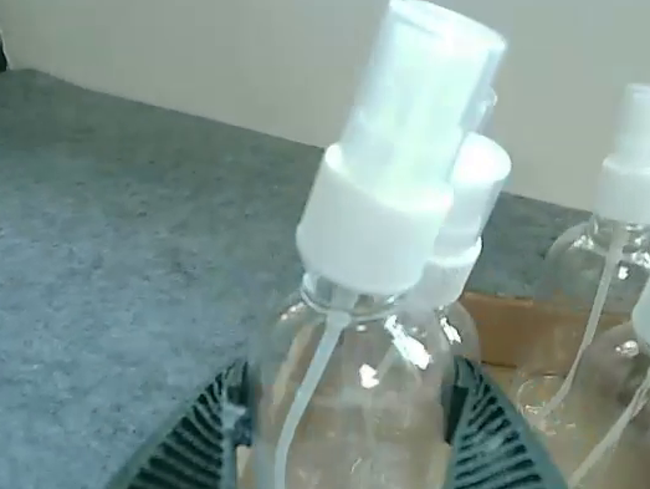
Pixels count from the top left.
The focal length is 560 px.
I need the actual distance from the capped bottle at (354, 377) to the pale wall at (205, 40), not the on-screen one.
45.6 cm or so.

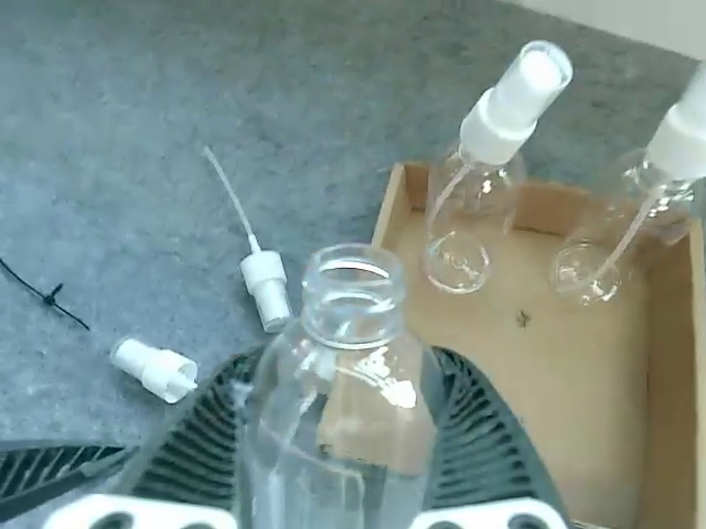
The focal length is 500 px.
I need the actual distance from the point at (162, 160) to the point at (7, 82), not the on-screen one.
16.1 cm or so.

